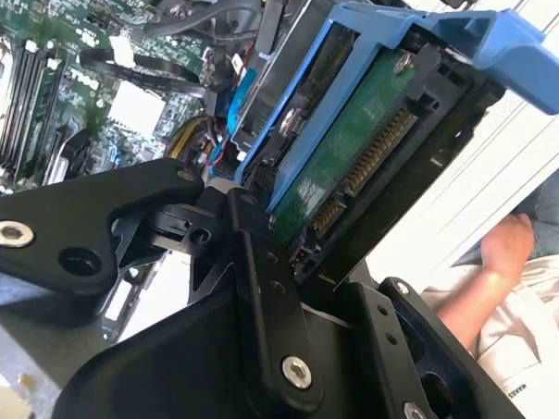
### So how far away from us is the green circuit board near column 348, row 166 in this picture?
approximately 96 mm

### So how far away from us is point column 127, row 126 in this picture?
approximately 367 mm

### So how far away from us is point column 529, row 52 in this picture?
approximately 66 mm

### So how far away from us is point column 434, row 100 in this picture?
approximately 82 mm

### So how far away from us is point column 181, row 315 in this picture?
approximately 72 mm

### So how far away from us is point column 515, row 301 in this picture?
approximately 634 mm

